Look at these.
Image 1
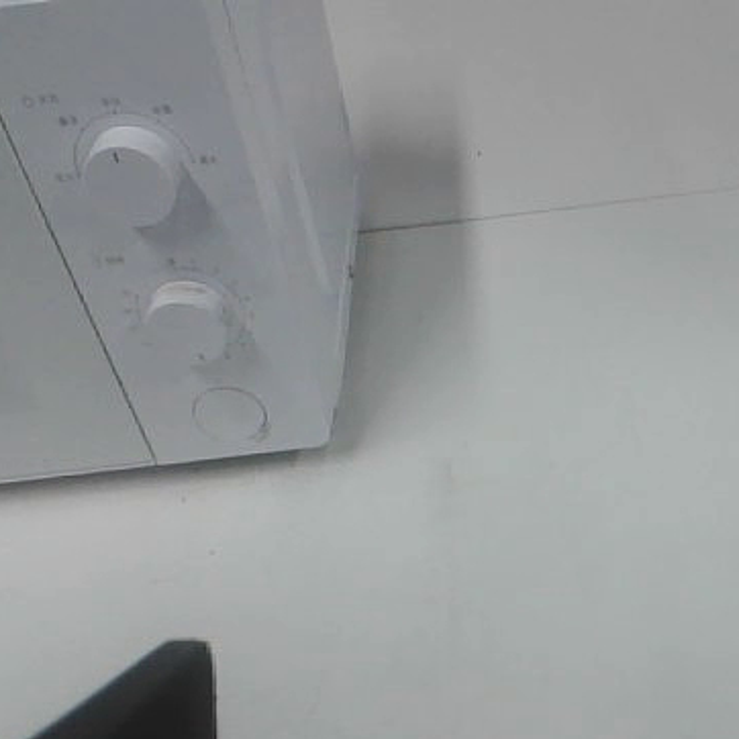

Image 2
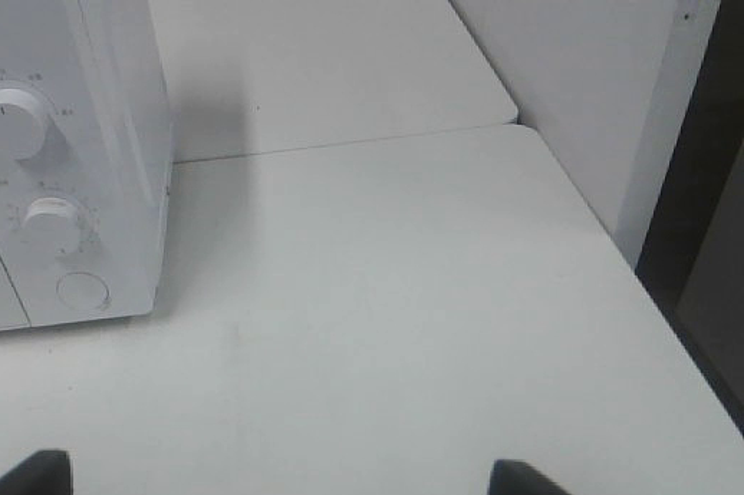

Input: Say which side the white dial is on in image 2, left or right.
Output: Left
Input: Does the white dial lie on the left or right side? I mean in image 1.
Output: Left
